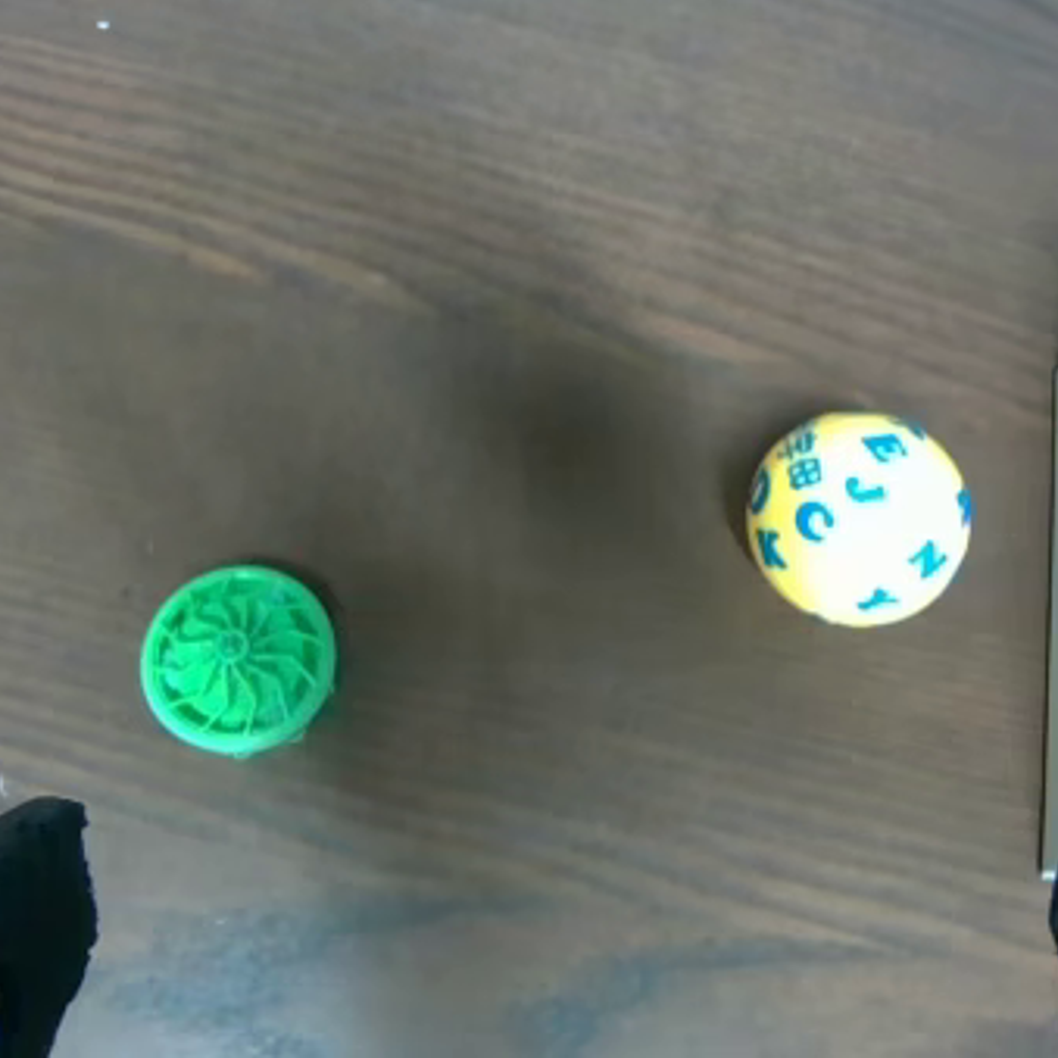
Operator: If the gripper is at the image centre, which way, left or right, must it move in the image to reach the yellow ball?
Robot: right
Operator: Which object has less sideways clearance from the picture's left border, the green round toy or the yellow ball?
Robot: the green round toy
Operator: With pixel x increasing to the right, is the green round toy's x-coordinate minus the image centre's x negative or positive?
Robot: negative
